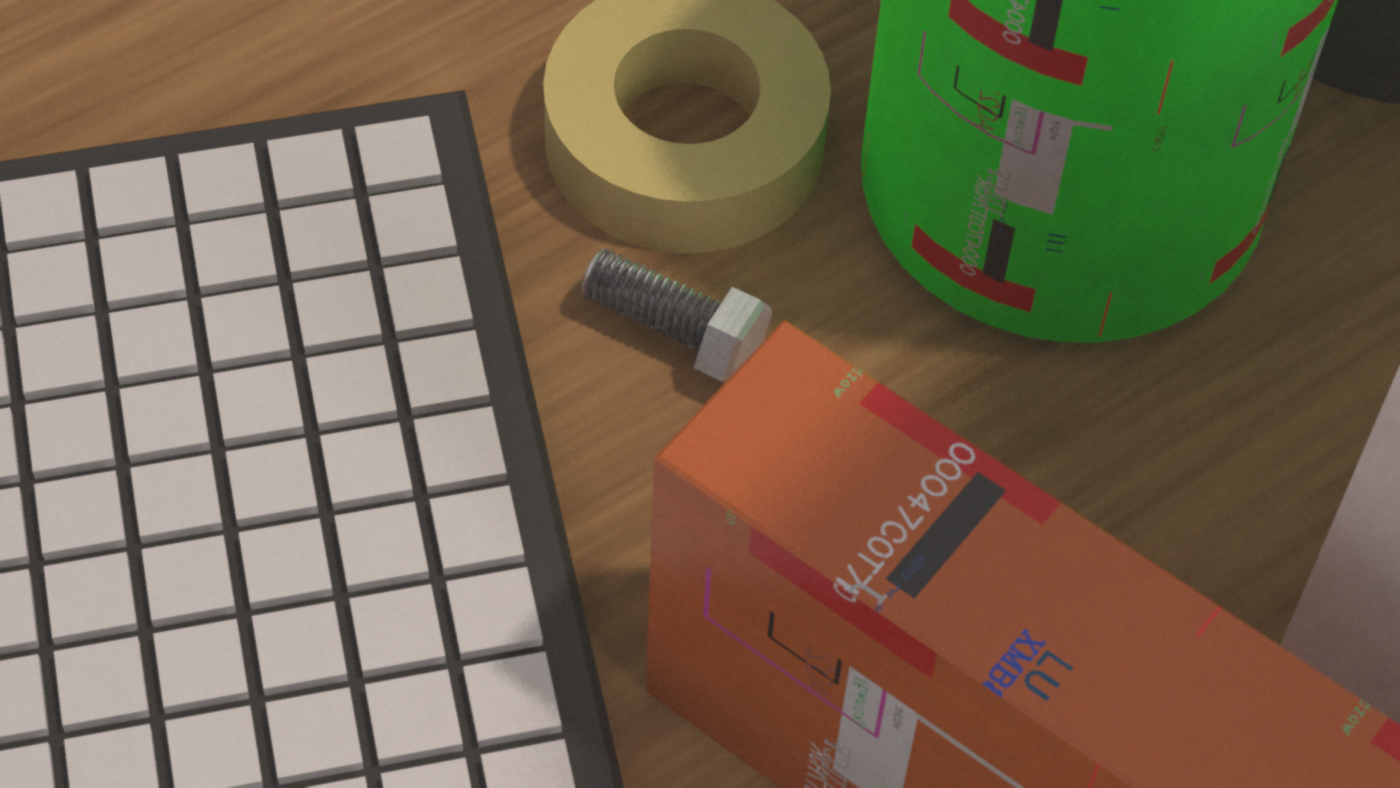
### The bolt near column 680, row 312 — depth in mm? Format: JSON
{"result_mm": 609}

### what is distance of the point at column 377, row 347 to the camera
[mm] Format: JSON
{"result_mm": 597}

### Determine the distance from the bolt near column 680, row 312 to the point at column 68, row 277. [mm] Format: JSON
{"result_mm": 127}

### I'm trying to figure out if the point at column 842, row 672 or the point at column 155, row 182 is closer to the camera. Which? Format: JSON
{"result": "point at column 842, row 672"}

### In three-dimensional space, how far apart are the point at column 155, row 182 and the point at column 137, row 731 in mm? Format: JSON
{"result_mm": 129}

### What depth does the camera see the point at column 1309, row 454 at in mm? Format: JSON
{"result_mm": 610}

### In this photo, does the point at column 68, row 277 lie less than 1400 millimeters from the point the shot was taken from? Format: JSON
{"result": true}

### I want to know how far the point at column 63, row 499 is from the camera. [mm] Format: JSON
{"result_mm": 575}

